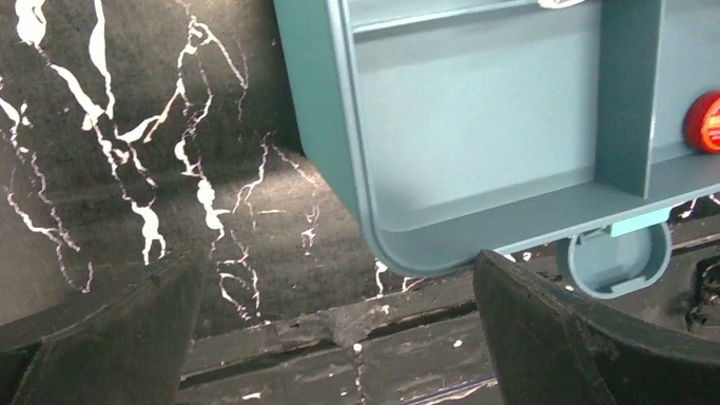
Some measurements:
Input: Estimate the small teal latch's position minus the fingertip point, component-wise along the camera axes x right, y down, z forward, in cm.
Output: (12.6, -1.3, 2.9)
